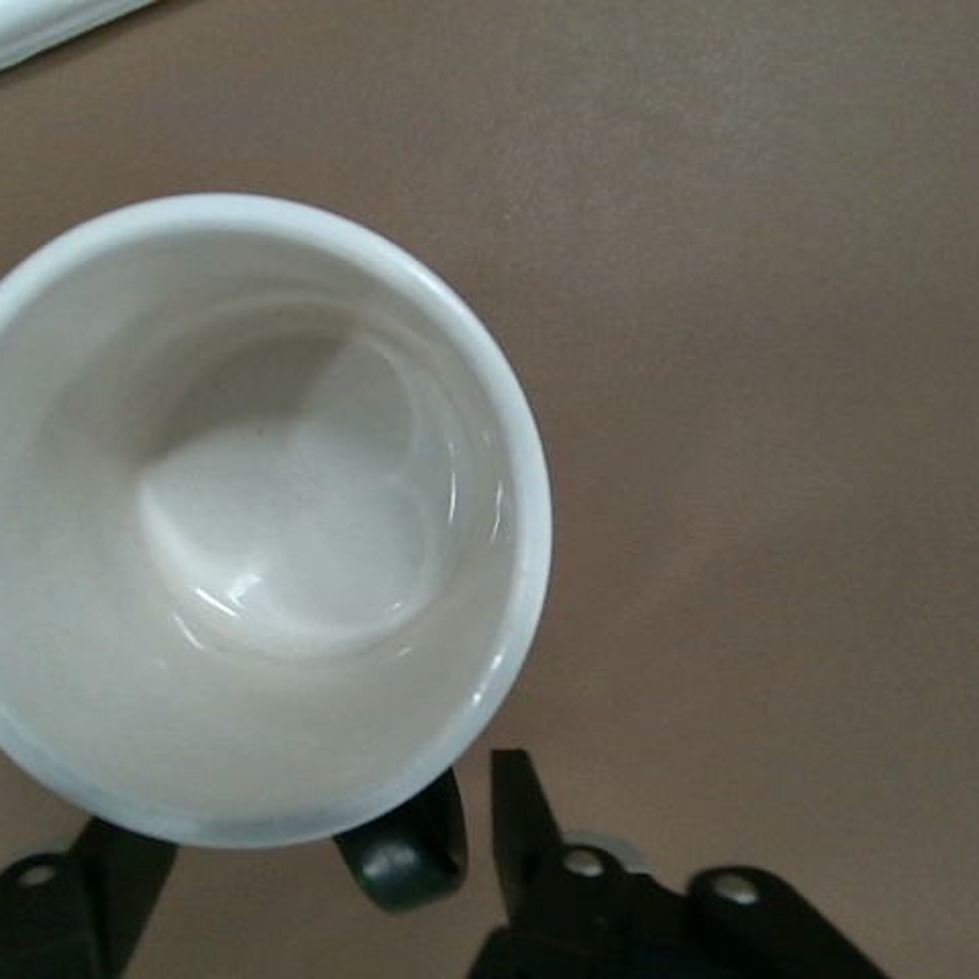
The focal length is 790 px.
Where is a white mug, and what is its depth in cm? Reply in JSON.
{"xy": [227, 504], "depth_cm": 18.5}
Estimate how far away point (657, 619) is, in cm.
19.7
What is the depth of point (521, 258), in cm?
19.3
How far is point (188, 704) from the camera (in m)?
0.149
